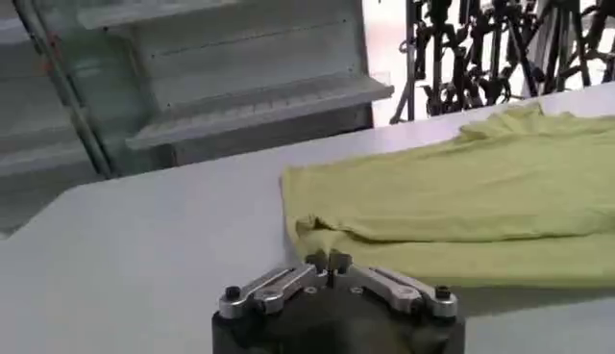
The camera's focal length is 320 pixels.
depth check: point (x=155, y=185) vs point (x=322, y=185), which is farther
Point (x=155, y=185) sits farther back.
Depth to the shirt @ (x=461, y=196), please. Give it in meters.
Maybe 0.343 m.
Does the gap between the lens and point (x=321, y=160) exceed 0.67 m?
no
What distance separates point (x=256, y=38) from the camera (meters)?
I'd estimate 1.271 m.
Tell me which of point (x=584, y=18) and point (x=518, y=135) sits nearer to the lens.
I'd say point (x=518, y=135).
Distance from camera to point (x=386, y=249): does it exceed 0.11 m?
yes
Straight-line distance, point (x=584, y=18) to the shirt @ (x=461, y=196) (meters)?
~1.514 m
